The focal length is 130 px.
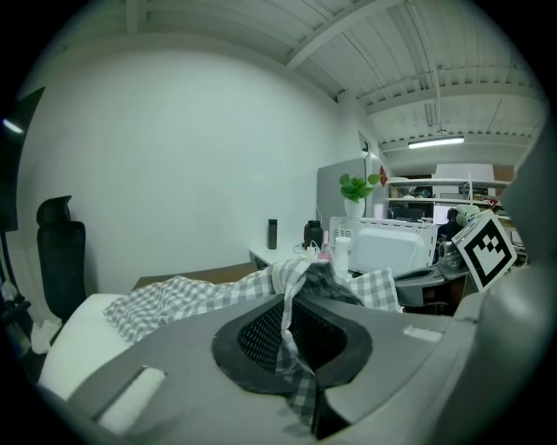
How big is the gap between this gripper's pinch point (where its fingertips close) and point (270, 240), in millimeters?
843

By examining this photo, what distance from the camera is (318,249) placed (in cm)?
77.3

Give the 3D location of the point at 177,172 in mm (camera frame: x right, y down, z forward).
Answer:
(-612, -308, 625)

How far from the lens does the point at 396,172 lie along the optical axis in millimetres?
3146

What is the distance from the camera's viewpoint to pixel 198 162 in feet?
2.247

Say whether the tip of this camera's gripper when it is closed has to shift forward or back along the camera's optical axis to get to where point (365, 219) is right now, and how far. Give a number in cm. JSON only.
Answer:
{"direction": "forward", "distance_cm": 38.3}

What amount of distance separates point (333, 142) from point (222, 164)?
1.316 m

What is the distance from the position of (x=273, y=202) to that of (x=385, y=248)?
0.800m

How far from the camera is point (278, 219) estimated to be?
1.056 meters

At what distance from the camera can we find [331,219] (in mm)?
627

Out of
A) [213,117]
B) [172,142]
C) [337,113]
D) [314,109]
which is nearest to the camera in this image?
[172,142]

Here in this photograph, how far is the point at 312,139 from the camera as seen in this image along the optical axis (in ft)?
3.843

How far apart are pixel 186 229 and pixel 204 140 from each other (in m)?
0.578

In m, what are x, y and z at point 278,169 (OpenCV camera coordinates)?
(-0.030, -0.440, 1.005)

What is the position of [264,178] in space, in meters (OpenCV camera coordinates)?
(-0.133, -0.347, 0.950)

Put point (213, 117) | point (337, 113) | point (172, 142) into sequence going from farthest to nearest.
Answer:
point (337, 113), point (213, 117), point (172, 142)

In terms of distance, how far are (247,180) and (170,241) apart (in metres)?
0.637

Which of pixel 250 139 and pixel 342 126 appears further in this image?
pixel 342 126

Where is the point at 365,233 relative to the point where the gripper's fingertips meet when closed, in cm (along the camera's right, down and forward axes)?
(33.0, -1.8, 37.1)

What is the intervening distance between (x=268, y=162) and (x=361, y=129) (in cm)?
154.5

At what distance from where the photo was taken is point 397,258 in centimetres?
37.6

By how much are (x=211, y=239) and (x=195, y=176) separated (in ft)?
1.332

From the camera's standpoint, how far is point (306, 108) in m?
1.103

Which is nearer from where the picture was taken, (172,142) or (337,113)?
(172,142)

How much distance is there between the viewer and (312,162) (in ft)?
3.924

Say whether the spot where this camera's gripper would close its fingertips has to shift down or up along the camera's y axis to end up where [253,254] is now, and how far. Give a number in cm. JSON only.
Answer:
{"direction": "down", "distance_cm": 15.0}
